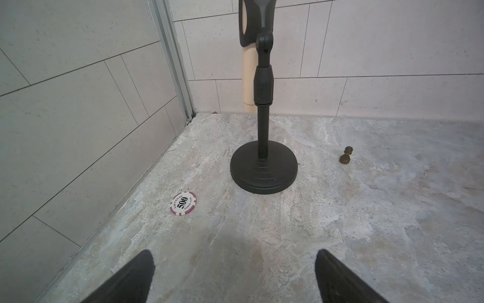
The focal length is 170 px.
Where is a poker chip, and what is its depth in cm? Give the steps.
Pixel: (184, 201)
Endpoints: (171, 210), (195, 196)
Apparent span = √((195 − 171)² + (210 − 196)²) = 28 px
Real span ≈ 4.0 cm
Depth = focal length × real span / apparent span = 170 × 4.0 / 28 = 24.3 cm
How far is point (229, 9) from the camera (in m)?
0.36
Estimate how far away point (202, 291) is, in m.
0.18
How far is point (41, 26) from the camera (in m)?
0.21
